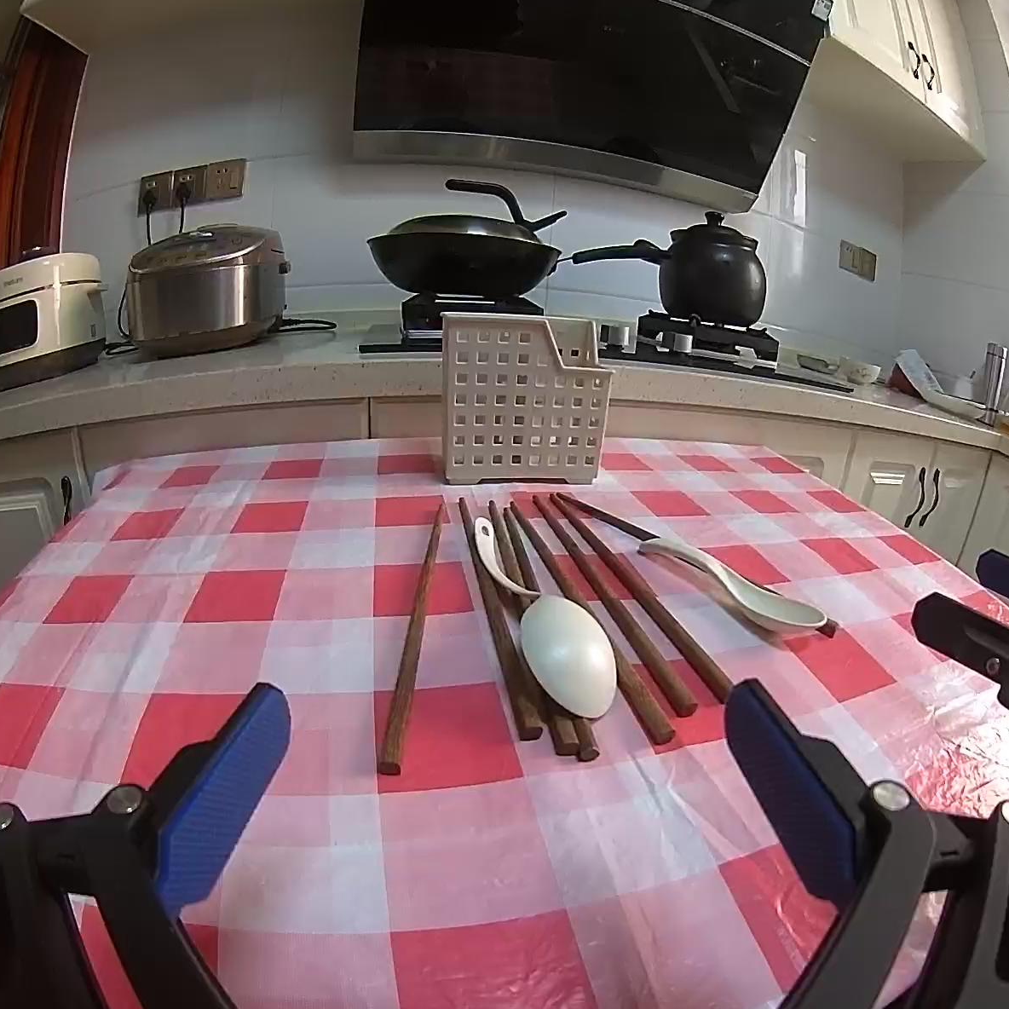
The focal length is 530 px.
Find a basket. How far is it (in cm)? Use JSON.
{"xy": [526, 385], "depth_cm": 43.2}
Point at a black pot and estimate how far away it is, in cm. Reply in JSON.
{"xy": [711, 273], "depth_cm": 79.6}
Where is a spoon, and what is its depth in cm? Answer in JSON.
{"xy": [568, 654], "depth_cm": 21.6}
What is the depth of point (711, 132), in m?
0.814
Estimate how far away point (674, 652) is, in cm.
26.3
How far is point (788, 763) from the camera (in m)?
0.080
